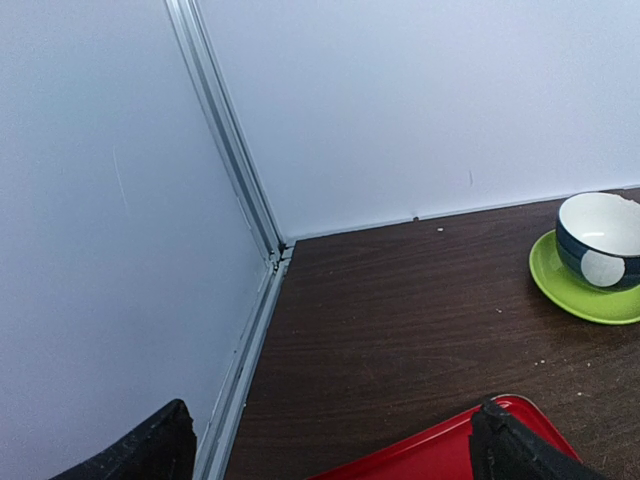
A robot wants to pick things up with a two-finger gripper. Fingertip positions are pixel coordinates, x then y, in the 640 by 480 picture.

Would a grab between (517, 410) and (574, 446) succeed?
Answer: No

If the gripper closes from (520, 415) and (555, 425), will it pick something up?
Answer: No

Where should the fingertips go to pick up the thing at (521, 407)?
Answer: [[520, 433], [547, 403]]

